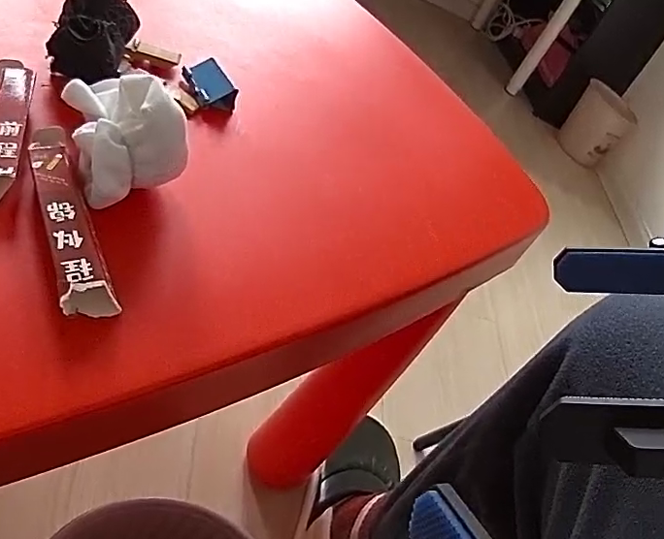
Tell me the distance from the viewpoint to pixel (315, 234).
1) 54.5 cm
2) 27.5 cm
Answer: 2) 27.5 cm
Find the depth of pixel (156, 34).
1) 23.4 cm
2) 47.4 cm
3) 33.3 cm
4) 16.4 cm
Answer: 3) 33.3 cm
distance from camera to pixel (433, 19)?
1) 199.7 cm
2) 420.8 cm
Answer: 1) 199.7 cm
